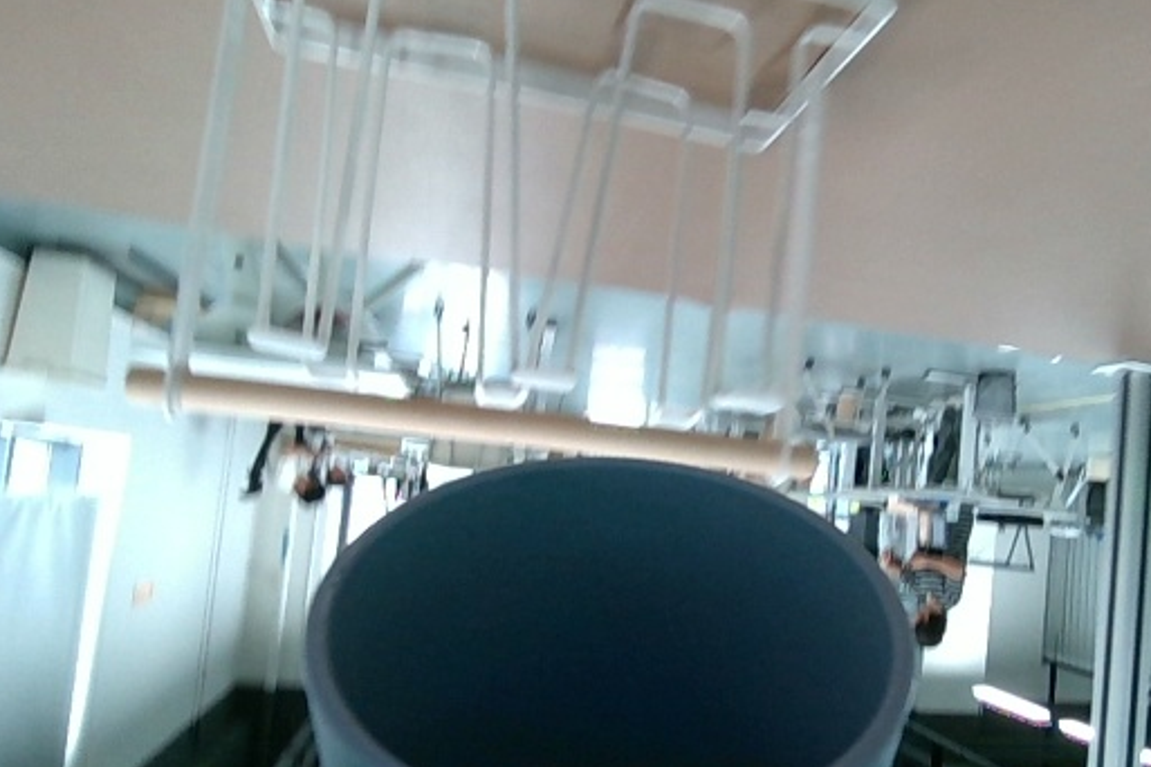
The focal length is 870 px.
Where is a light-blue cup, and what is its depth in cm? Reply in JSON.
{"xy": [606, 685], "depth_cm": 14.2}
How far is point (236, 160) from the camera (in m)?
0.541
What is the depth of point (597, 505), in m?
0.129
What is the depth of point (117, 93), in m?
0.453
